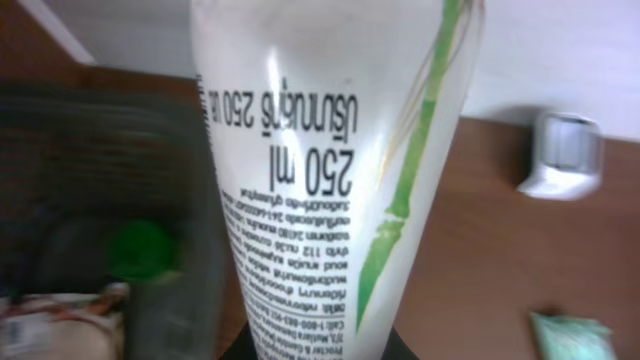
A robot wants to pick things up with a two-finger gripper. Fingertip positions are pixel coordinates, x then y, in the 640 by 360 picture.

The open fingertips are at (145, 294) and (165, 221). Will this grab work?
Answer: Yes

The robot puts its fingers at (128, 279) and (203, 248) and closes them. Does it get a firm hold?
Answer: No

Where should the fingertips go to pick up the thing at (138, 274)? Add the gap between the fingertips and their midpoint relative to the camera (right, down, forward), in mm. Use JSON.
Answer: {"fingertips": [[111, 286], [176, 230]], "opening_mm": 87, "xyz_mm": [-202, 88, 371]}

